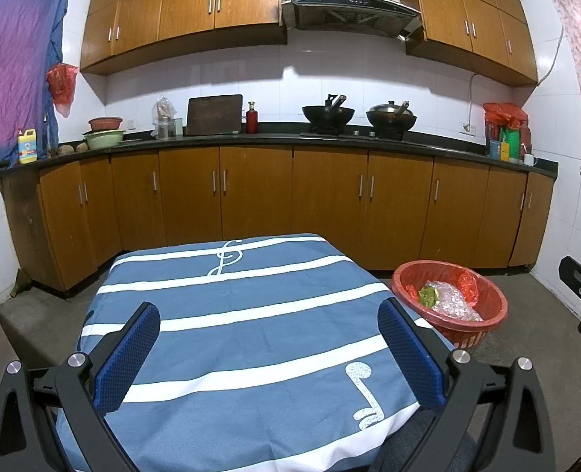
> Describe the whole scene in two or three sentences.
This is a kitchen with a dark counter curving along the back wall and brown wooden cabinets above and below it. Pans, bowls and a cutting board sit on the counter under a range hood. In front is a surface covered with a blue and white striped cloth with music symbols, and a red basket holding plastic bags is to its right.
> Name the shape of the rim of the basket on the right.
Round
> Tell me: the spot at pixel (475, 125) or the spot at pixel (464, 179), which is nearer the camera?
spot at pixel (464, 179)
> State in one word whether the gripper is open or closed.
Open
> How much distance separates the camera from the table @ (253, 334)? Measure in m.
0.37
